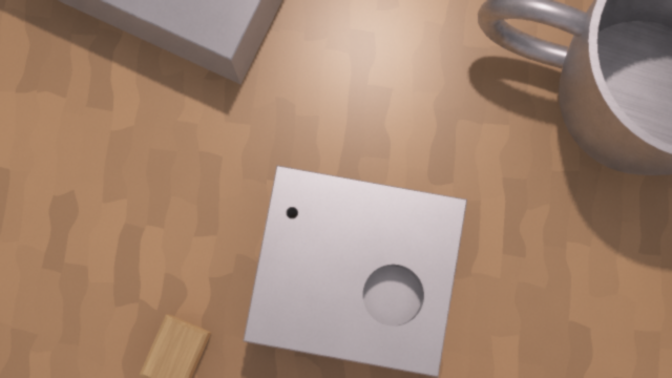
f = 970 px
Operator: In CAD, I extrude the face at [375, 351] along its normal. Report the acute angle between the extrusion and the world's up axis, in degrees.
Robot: 0 degrees
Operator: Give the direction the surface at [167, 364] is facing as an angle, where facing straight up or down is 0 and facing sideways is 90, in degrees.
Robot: 0 degrees
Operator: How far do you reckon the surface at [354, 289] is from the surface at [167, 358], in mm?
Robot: 85 millimeters
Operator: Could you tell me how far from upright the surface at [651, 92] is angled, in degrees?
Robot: 90 degrees
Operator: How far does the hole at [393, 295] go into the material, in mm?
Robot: 13 millimeters
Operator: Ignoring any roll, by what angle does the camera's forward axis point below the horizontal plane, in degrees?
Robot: 82 degrees
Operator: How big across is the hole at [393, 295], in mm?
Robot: 25 millimeters
